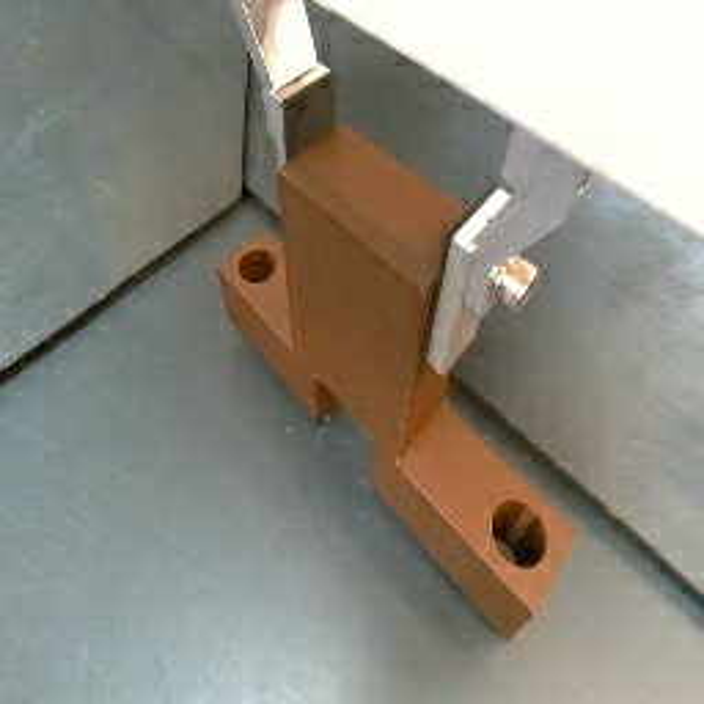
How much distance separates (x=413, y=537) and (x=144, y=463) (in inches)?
5.17

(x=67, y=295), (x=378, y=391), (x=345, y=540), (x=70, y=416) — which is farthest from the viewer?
(x=67, y=295)

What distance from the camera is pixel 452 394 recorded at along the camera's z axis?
22.8cm

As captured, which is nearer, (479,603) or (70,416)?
(479,603)

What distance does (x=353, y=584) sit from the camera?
18.1cm

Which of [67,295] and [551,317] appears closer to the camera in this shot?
[551,317]

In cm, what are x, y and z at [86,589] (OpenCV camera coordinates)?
(-10.9, 7.5, 18.0)

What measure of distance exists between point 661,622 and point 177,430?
0.224 meters

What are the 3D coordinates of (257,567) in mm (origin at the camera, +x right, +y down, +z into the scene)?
(-37, 69, 185)

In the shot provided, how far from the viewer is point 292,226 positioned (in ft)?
0.525

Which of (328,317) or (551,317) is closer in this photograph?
(328,317)

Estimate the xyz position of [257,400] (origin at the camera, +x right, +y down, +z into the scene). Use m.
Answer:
(-0.046, 0.018, 0.227)

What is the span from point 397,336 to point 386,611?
0.090 metres

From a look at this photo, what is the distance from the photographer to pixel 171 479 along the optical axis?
20.5cm

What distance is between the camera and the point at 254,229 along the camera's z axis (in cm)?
29.4

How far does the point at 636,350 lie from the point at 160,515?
0.714ft

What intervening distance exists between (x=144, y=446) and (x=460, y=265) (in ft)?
0.564

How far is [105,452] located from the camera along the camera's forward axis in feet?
0.696

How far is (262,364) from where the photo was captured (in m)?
0.239

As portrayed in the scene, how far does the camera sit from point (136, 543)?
0.624 feet

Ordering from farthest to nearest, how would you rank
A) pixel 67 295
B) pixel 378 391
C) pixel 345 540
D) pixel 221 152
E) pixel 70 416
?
1. pixel 221 152
2. pixel 67 295
3. pixel 70 416
4. pixel 345 540
5. pixel 378 391

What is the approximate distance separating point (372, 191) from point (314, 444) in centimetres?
10.4

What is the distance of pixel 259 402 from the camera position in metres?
0.226
